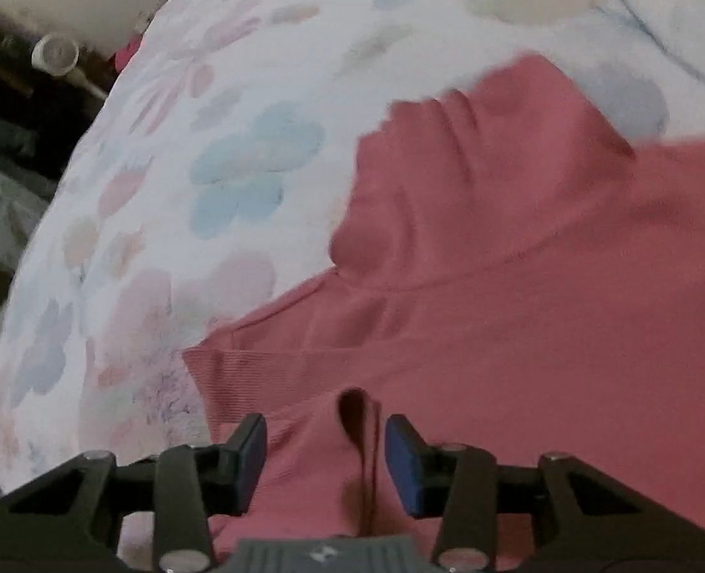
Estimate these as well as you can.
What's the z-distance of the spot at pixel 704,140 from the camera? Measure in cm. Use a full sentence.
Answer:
Seen from the camera, the spot at pixel 704,140 lies at a depth of 16.3 cm.
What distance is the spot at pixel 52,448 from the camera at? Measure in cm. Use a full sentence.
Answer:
Looking through the camera, the spot at pixel 52,448 is about 38.9 cm away.
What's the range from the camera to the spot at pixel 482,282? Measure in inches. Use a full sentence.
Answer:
Relative to the camera, the spot at pixel 482,282 sits at a depth of 7.9 in.
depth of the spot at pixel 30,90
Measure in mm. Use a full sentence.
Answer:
From the lens, the spot at pixel 30,90 is about 1704 mm away.
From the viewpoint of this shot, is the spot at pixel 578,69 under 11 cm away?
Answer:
No
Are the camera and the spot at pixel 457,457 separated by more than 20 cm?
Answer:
No
